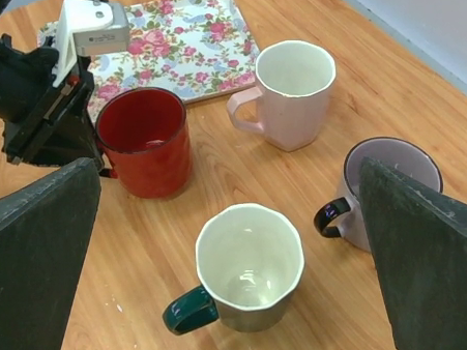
I'd like to know the distance between the red mug at (142, 130) and the tray at (194, 51). Measure in cm.
About 19.2 cm.
Give me the width of the red mug at (142, 130), please. Measure in cm.
Close to 8.2 cm.
I want to know how far the tray at (194, 51) is from the camera. Measure in cm.
Estimated at 63.7 cm.
